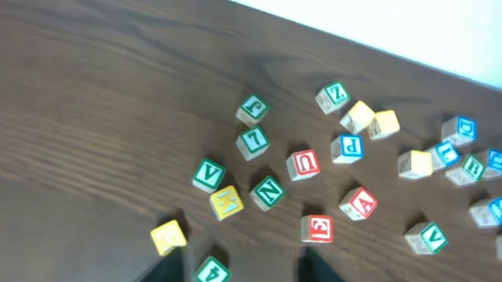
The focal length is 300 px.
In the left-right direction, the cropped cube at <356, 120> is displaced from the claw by 16 cm right.
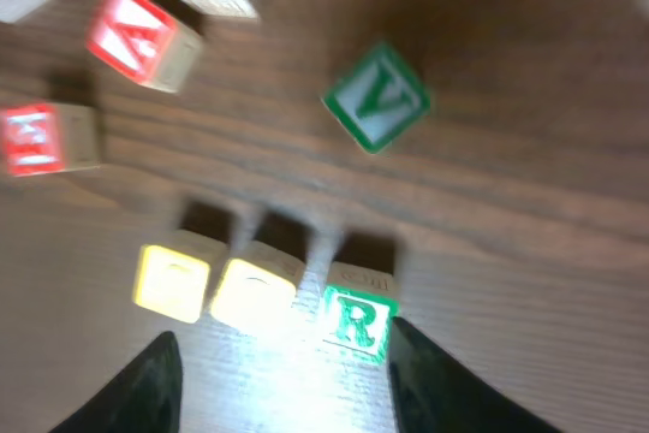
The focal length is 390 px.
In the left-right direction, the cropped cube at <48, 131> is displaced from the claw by 10 cm left.
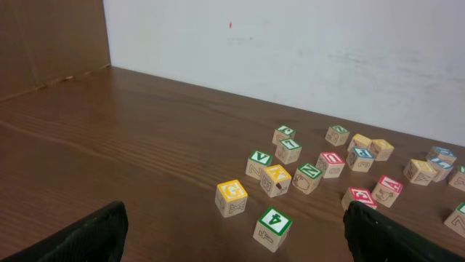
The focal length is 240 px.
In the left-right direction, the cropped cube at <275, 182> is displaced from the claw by 5 cm right.
